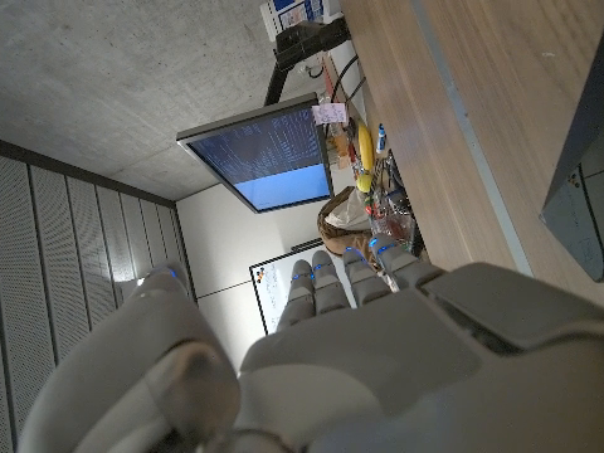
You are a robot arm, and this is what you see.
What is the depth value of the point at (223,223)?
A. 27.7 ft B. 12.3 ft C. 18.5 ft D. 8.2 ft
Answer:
D. 8.2 ft
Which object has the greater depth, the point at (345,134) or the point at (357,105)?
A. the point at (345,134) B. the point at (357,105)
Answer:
A. the point at (345,134)
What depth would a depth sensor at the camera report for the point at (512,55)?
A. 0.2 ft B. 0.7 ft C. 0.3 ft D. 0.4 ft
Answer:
B. 0.7 ft
